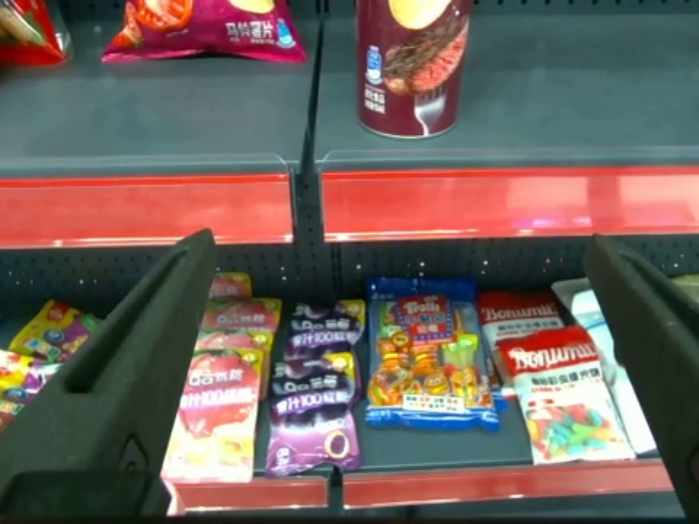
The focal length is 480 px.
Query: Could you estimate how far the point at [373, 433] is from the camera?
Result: It's roughly 0.564 m from the lens.
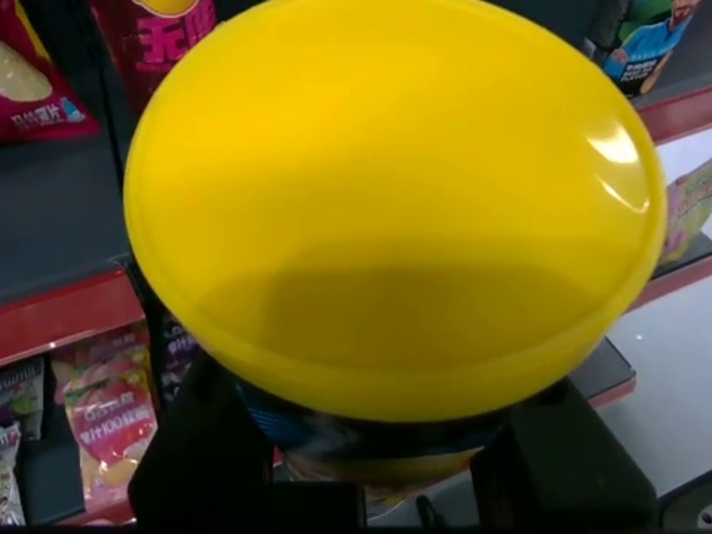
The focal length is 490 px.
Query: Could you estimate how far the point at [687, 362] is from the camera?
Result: It's roughly 1.290 m from the lens.
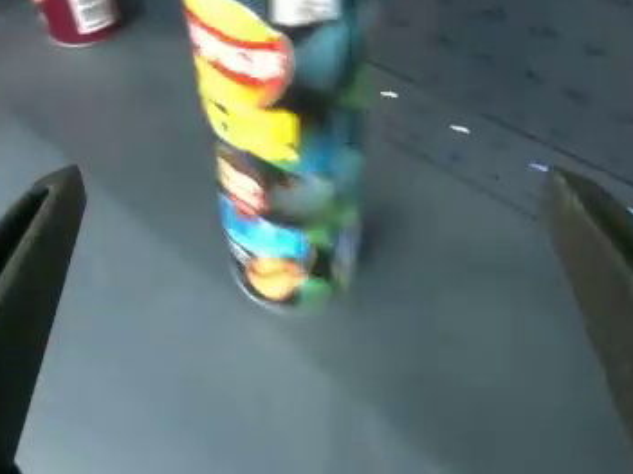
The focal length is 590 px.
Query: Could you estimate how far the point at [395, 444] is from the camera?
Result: It's roughly 0.273 m from the lens.
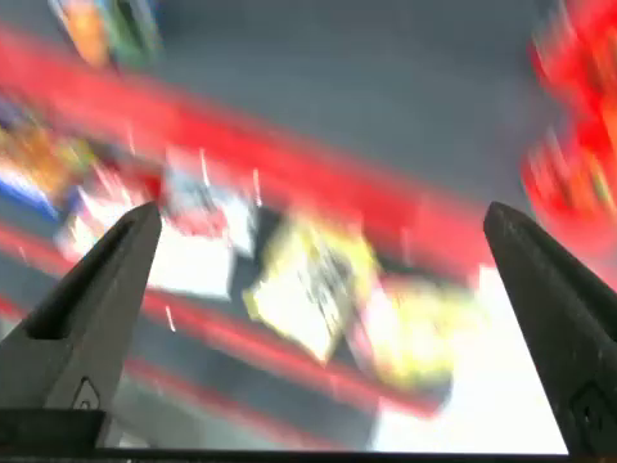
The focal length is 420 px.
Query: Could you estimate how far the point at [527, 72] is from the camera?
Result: It's roughly 0.341 m from the lens.
